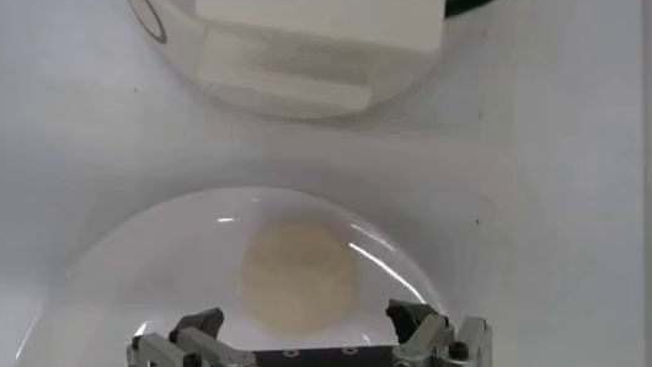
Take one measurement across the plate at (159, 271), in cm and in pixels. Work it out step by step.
Actual size ≈ 27.7 cm
Edges: (26, 341), (393, 240)
Size in pixels = √((393 - 26)² + (341 - 240)²) = 381 px
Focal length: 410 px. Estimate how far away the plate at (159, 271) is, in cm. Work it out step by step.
Distance from the camera = focal length × actual size / size in pixels = 410 × 27.7 / 381 = 29.8 cm
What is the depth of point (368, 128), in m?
0.34
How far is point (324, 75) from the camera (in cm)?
19.5
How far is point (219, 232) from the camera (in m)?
0.30
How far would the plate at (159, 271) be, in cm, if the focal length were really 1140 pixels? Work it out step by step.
Distance from the camera = focal length × actual size / size in pixels = 1140 × 27.7 / 381 = 82.9 cm
